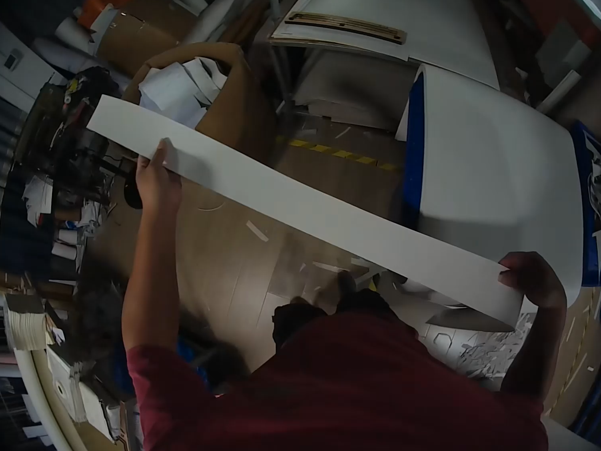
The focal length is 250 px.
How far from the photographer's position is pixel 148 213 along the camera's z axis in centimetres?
31.8

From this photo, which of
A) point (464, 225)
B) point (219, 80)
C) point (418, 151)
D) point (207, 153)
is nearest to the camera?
point (207, 153)

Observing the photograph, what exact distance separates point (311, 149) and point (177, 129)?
124.9cm

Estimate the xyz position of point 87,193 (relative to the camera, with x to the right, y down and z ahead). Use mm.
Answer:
(-2094, -292, 1716)

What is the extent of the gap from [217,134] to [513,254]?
990 mm

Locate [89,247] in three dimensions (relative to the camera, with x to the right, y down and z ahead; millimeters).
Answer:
(-1906, 214, 1594)

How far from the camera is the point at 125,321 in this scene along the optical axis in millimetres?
282

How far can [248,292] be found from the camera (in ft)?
4.746

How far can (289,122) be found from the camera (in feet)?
4.998

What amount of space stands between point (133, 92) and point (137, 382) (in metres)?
1.441

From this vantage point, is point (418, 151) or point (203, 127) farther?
point (203, 127)

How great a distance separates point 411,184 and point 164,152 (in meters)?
0.507

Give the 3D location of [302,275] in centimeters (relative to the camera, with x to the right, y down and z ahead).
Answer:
(0.9, 29.6, 142.9)

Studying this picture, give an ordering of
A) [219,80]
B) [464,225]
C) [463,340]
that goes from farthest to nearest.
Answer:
[463,340]
[219,80]
[464,225]

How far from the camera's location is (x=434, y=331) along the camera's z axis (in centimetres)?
127.8

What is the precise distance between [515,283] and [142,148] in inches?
25.36

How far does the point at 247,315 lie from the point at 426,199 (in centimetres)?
130.0

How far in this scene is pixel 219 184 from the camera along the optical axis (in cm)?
39.2

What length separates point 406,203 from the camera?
19.91 inches

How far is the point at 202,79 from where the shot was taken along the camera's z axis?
3.371ft

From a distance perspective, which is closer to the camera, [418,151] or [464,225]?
[464,225]

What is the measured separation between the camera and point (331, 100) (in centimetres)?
125.2
